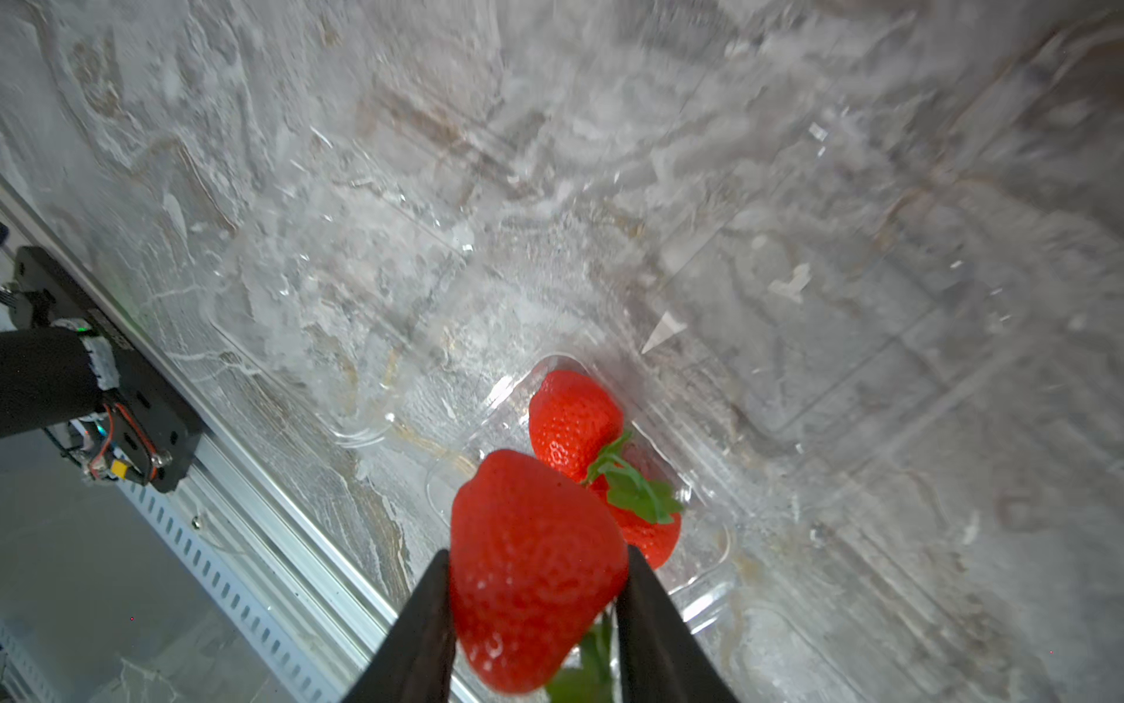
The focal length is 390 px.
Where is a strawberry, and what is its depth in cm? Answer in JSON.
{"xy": [536, 550], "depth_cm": 7.7}
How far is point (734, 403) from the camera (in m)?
0.160
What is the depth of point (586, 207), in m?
0.166
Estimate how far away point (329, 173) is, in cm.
20.3
